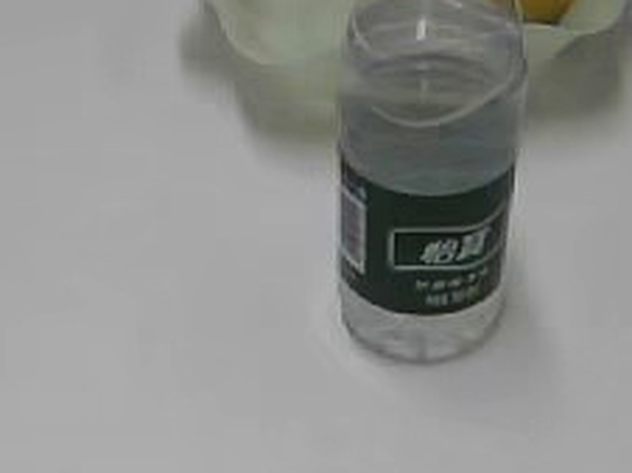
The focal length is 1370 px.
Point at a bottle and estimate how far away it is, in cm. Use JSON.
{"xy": [434, 48], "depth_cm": 39.8}
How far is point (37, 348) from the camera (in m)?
0.485
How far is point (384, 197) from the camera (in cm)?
42.8
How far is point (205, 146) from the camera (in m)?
0.560
